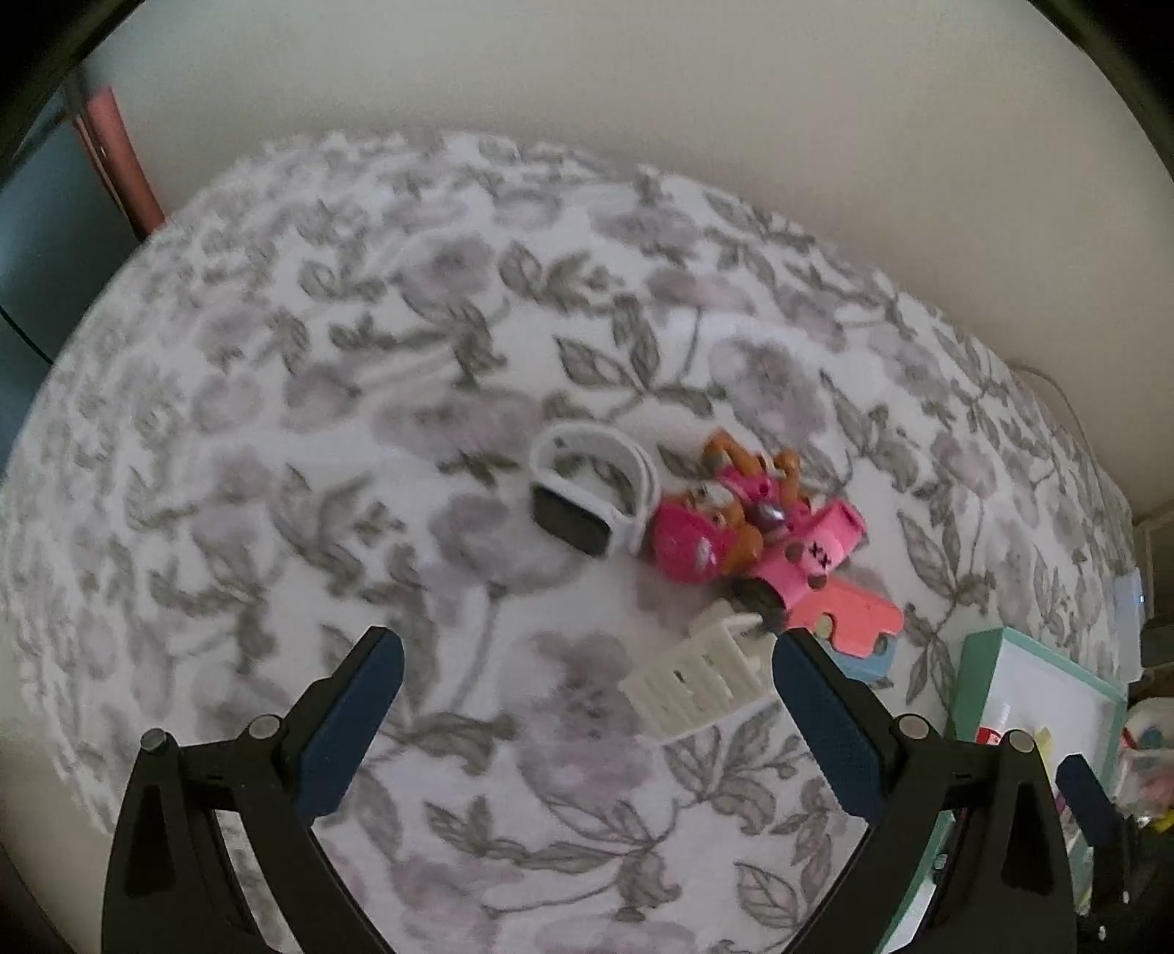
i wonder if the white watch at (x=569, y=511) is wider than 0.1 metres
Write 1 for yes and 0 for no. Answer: 0
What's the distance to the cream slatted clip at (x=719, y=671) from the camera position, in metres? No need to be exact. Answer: around 0.13 metres
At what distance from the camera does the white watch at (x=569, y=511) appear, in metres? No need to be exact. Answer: around 0.17 metres
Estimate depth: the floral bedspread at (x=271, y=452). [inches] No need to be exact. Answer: around 8 inches
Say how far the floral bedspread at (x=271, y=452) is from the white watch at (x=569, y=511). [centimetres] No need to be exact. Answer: around 17 centimetres
